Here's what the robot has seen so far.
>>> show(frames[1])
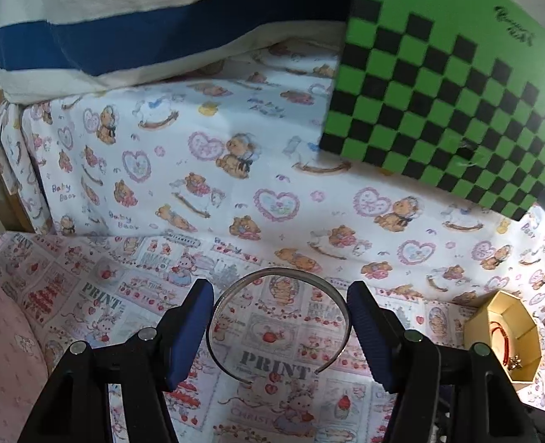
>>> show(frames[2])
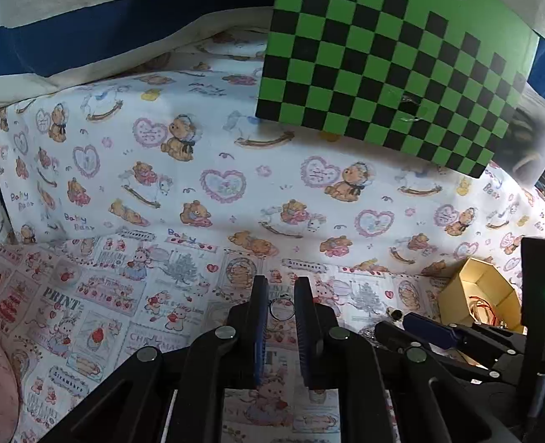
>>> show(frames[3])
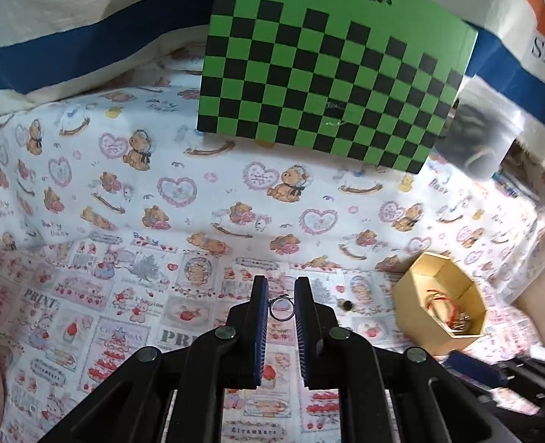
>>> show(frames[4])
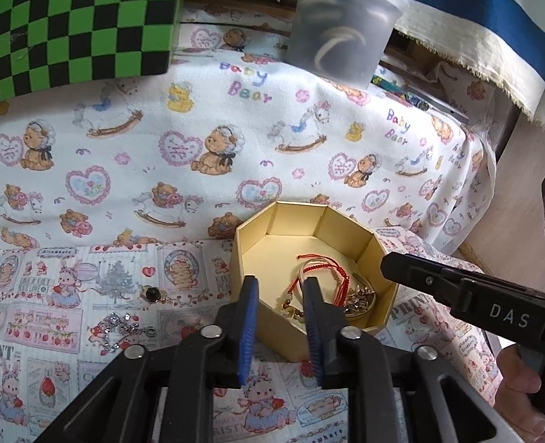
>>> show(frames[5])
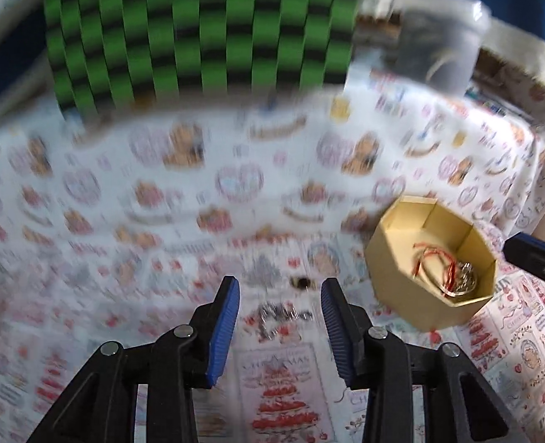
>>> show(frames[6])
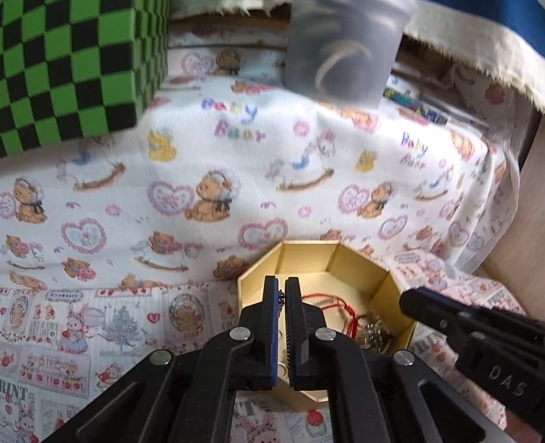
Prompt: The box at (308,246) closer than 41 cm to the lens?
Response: yes

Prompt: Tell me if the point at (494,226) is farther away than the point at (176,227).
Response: yes

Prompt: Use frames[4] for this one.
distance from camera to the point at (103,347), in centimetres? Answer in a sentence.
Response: From where the picture was taken, the point at (103,347) is about 12.3 cm away.

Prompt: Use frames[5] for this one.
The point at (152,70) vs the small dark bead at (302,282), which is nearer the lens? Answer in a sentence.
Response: Of the point at (152,70) and the small dark bead at (302,282), the lower depth value goes to the point at (152,70).

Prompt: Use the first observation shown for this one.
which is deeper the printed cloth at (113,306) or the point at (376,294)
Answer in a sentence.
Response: Out of the printed cloth at (113,306) and the point at (376,294), the one further from the camera is the point at (376,294).

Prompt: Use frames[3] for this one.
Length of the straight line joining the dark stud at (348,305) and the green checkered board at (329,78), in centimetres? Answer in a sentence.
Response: The dark stud at (348,305) and the green checkered board at (329,78) sit about 20.5 cm from each other.

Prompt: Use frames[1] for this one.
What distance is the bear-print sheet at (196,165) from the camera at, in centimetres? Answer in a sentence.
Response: The estimated depth of the bear-print sheet at (196,165) from the camera is 19.4 cm.

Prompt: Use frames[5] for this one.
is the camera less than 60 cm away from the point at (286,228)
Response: yes

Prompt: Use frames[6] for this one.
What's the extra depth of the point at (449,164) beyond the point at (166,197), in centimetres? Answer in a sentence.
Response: The point at (449,164) sits deeper in the scene than the point at (166,197), by 3.8 cm.

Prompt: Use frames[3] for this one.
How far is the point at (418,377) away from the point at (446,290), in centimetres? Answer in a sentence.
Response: The real-world distance between the point at (418,377) and the point at (446,290) is approximately 30.0 cm.

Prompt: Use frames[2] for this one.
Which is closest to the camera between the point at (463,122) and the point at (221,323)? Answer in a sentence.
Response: Comparing how far the point at (463,122) and the point at (221,323) are from the camera, the nearer is the point at (463,122).

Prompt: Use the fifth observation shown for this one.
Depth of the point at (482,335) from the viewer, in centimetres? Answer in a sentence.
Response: The point at (482,335) appears at a camera distance of 14.9 cm.

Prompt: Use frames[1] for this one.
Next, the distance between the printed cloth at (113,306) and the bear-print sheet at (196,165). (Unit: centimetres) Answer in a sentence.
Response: The estimated distance from the bear-print sheet at (196,165) to the printed cloth at (113,306) is 15.0 cm.

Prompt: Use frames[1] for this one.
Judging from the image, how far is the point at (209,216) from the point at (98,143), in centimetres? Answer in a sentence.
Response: The direct distance between the point at (209,216) and the point at (98,143) works out to 13.6 cm.

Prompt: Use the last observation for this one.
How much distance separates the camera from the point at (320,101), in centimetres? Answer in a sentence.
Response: The point at (320,101) appears at a camera distance of 14.3 cm.

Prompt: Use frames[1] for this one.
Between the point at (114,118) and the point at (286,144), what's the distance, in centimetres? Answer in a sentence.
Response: Taking depth into account, the point at (114,118) and the point at (286,144) are 15.3 cm apart.

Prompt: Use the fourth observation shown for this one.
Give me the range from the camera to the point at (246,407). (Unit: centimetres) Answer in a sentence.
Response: The range from the camera to the point at (246,407) is 12.1 cm.

